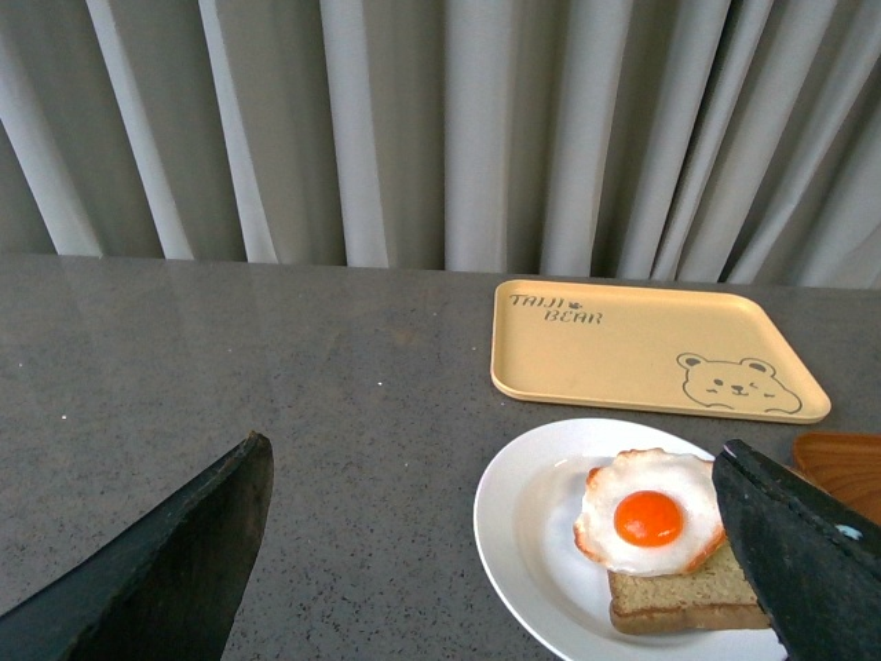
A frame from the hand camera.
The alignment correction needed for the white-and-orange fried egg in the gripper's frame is twelve centimetres right and nineteen centimetres down.
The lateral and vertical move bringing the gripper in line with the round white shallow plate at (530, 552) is five centimetres right and twenty-three centimetres down.
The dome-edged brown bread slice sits twenty-seven centimetres from the gripper's fingertips.
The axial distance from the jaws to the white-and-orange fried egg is sixteen centimetres.
